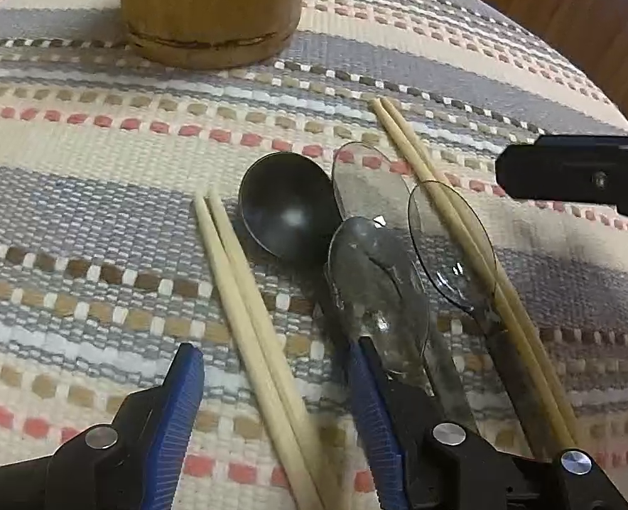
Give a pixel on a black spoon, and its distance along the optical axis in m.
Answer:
(289,209), 0.143 m

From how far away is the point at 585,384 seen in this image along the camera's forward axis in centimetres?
15.5

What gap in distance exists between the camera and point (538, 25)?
79.3 centimetres

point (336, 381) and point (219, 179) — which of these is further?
point (219, 179)

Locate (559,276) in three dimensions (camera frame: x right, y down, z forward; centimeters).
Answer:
(11.3, 1.0, 17.9)

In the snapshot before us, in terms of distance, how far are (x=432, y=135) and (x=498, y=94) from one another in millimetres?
75

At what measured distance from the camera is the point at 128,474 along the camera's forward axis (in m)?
0.070

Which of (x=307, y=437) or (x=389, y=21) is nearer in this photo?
(x=307, y=437)

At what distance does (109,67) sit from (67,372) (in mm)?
147

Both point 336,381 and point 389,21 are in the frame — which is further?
point 389,21

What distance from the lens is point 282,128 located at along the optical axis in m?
0.184

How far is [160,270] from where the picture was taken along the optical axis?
0.141 metres

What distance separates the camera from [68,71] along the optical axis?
178 millimetres

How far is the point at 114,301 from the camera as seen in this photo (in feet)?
0.434

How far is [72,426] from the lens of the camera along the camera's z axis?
0.110 metres

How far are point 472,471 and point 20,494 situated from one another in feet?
0.279

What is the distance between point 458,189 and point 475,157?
0.027 metres

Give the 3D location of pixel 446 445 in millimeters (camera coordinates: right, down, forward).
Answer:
(26, 37, 76)
